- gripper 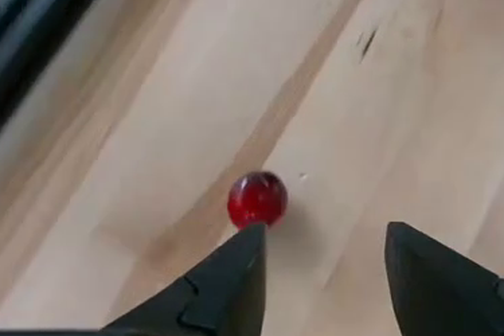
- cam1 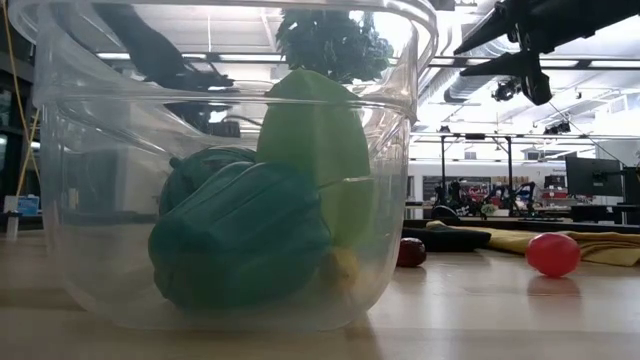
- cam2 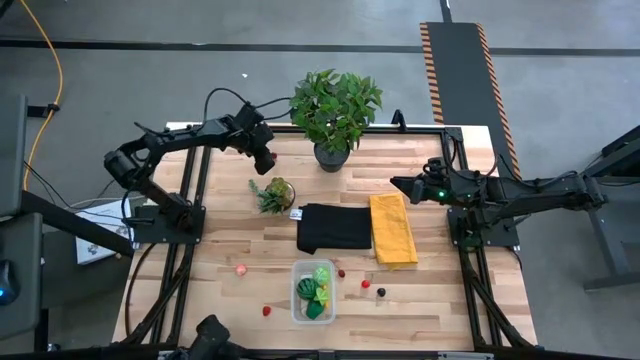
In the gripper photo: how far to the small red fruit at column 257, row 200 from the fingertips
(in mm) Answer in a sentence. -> It measures 54 mm.
